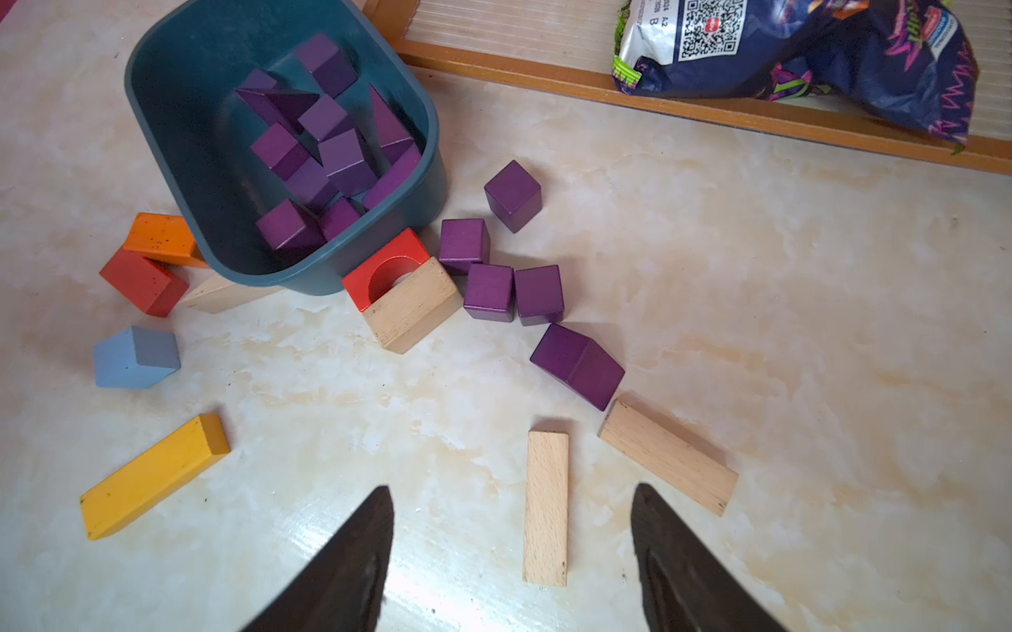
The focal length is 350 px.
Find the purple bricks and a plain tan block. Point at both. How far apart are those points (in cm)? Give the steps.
Purple bricks: pixel (577, 363), depth ≈ 21.1 cm
Plain tan block: pixel (546, 509), depth ≈ 20.8 cm
Offset in the image plane ≈ 8.1 cm
Depth offset = 21.1 - 20.8 = 0.3 cm
Straight-line distance = √(offset in the image plane² + depth offset²) = √(8.1² + 0.3²) = 8.1 cm
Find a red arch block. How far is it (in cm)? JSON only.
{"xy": [385, 263], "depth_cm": 24.0}
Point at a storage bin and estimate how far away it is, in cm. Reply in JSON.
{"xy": [181, 125], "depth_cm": 27.1}
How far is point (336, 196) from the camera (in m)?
0.285
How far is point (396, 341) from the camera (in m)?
0.226
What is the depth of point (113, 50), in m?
0.361
